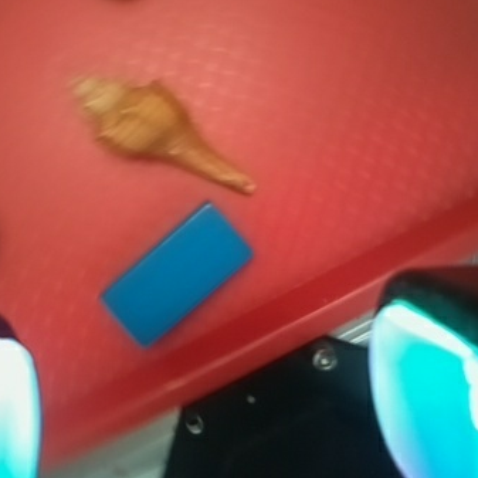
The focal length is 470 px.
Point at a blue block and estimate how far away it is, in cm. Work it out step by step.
Location: (204, 250)
Opposite edges: (122, 323), (231, 228)
Size in pixels = √((231 - 122)² + (323 - 228)²) = 145 px
Physical size ≈ 5.9 cm
Distance = focal length · physical size / size in pixels = 470 · 5.9 / 145 = 19.1 cm
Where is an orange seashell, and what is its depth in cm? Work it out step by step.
Location: (141, 119)
Opposite edges: (156, 157), (175, 98)
Size in pixels = √((175 - 156)² + (157 - 98)²) = 62 px
Physical size ≈ 2.5 cm
Distance = focal length · physical size / size in pixels = 470 · 2.5 / 62 = 19.0 cm
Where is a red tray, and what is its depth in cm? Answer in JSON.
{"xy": [359, 26], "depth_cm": 20.9}
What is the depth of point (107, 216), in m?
0.206
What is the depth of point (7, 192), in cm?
20.7
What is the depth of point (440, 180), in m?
0.206
